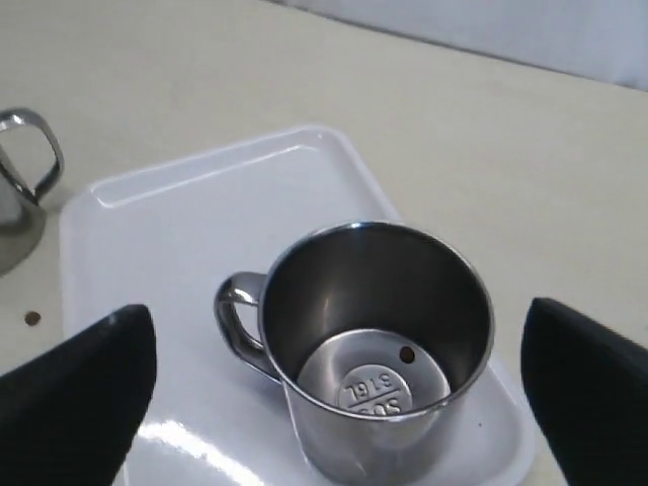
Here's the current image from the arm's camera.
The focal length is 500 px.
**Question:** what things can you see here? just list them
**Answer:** two metal mugs, a white tray, two small brown pellets, a pale tabletop, black gripper fingers

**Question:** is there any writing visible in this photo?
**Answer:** yes, there's some lettering including 316L stamped on the bottom of the metal cup.

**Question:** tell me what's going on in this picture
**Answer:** a shiny metal mug with a small brown pellet inside sits on a white tray between two dark gripper fingers, with another metal mug and a second pellet off to the left.

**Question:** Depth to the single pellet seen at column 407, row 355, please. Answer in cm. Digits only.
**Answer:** 24.5

